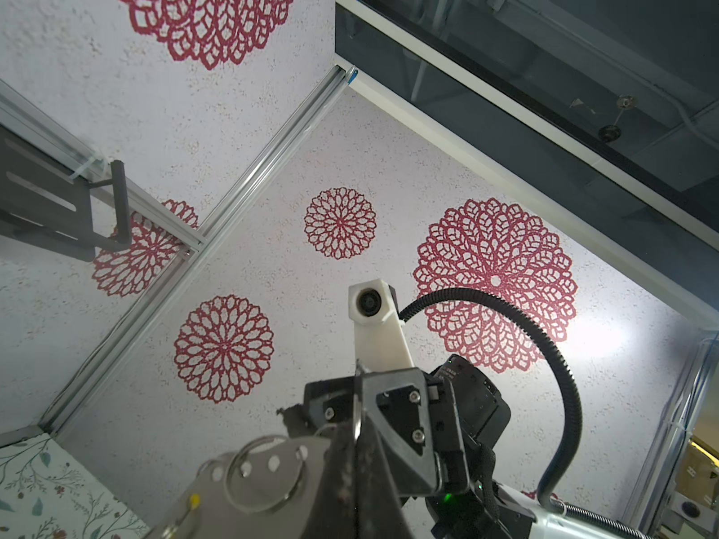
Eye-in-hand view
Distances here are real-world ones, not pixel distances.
**Question:** need distance pixel (688, 384) to pixel (148, 324)
Tell me briefly.
**Answer:** About 1173 mm apart.

**Question:** Where along the depth axis is pixel (609, 33), counting from the camera? Tell me briefly.
**Answer:** Around 1580 mm.

**Question:** Is pixel (148, 324) at a shallower depth than pixel (647, 106)?
**Answer:** Yes.

